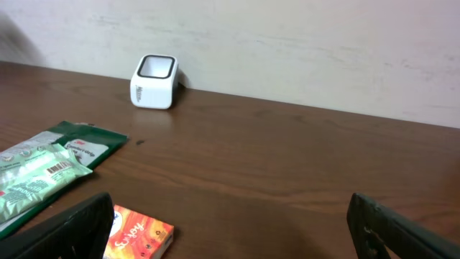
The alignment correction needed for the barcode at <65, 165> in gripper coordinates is 20.9 centimetres to the left and 9.4 centimetres down.
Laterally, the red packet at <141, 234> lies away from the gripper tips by 8.3 centimetres to the left.
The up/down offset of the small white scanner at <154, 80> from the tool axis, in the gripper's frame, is 3.8 centimetres down.
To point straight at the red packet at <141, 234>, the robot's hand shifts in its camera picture down.
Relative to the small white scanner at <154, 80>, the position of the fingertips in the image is lower.
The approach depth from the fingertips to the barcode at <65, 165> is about 17.6 centimetres.
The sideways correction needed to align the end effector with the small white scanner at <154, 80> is 15.6 centimetres to the left.
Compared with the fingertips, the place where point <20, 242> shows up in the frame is lower.
